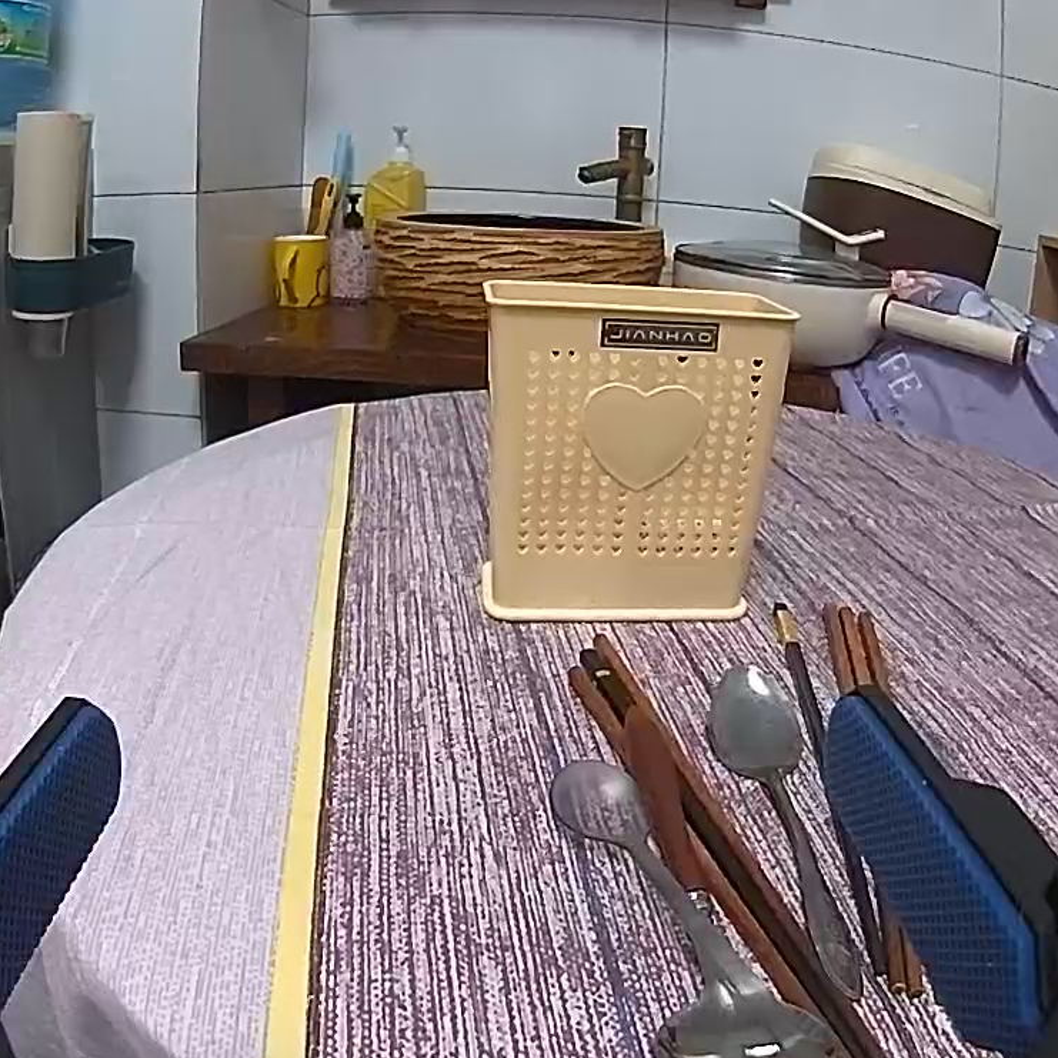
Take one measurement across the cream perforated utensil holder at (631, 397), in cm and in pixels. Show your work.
True span ≈ 13.3 cm
Edges: (491, 449), (771, 452)
Span in the image = √((771 - 491)² + (452 - 449)²) = 280 px
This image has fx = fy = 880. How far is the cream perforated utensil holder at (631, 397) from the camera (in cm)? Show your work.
Depth = focal length · true span / span in the image = 880 · 13.3 / 280 = 41.8 cm
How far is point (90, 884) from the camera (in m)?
0.235
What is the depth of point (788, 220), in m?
1.343
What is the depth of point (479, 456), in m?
0.646
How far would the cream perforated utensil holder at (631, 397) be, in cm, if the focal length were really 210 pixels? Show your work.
Depth = focal length · true span / span in the image = 210 · 13.3 / 280 = 10.0 cm
